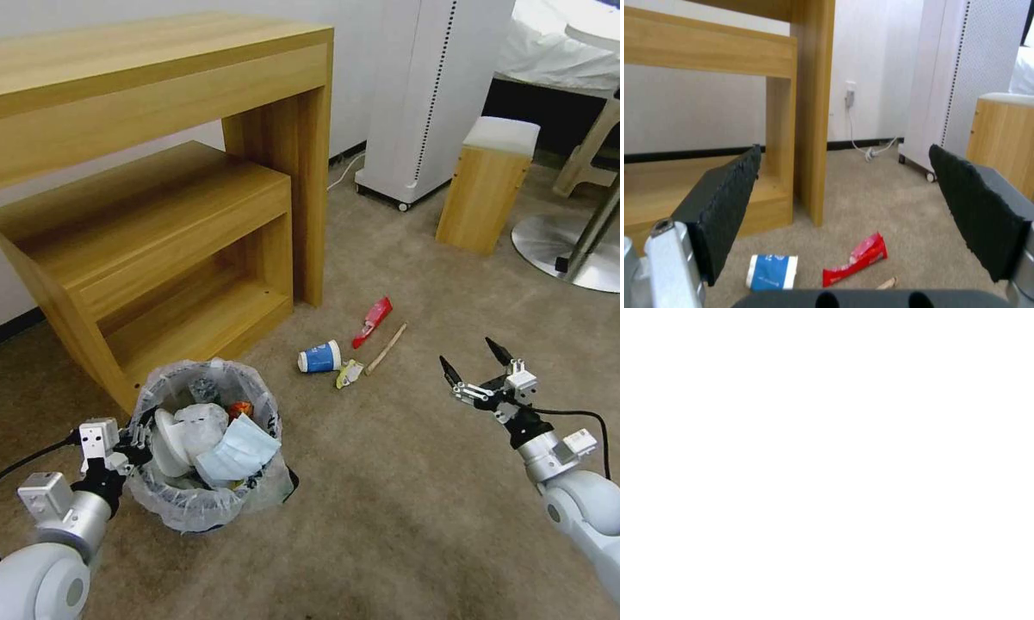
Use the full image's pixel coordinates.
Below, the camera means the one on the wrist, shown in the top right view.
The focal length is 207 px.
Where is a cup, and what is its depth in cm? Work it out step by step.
Location: (771, 272)
Opposite edges: (747, 272), (796, 272)
Apparent size = 796 - 747 = 49 px
Actual size ≈ 12.8 cm
Distance from the camera = focal length × actual size / apparent size = 207 × 12.8 / 49 = 54.1 cm
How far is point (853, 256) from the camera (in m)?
0.66
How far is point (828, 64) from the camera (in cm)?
66.7
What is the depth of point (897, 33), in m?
1.55
